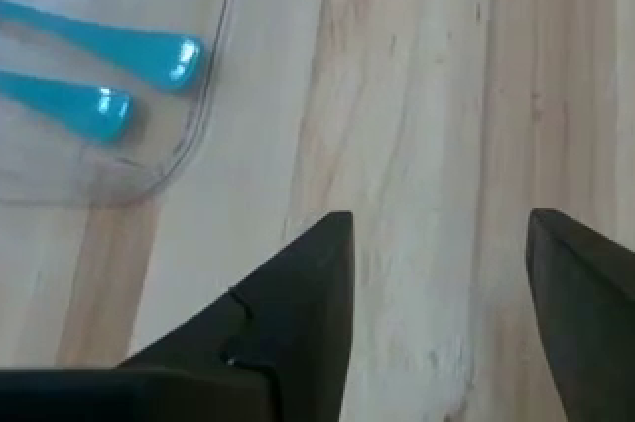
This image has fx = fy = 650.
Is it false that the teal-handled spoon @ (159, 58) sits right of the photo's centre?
Yes.
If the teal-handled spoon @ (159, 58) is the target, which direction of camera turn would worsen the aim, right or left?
Right.
